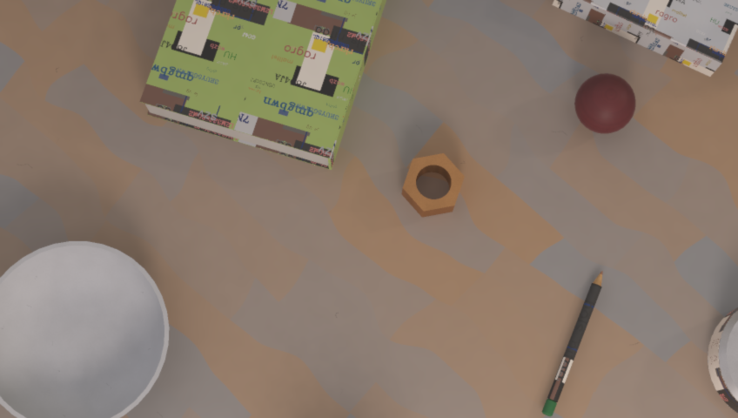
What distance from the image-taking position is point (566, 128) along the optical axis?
2.893 ft

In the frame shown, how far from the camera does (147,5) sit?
0.900 meters

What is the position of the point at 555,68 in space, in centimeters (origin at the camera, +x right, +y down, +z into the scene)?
(13.7, -10.3, 89.2)

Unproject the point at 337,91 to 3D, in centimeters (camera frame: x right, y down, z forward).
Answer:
(-2.2, -8.2, 85.4)

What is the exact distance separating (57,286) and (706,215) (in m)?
0.461

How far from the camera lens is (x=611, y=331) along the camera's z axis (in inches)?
33.45

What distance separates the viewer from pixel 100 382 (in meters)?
0.835

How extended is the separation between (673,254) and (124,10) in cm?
43.7

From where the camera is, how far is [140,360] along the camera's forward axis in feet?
2.733

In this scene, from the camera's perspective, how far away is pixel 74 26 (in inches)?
35.26

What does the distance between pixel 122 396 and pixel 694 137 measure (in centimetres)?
44.5

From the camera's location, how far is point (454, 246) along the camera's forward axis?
0.862 metres

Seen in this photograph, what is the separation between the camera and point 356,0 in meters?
0.869

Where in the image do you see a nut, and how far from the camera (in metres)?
[440,168], 0.858 metres

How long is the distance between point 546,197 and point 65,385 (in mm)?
361

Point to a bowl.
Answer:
(79,333)
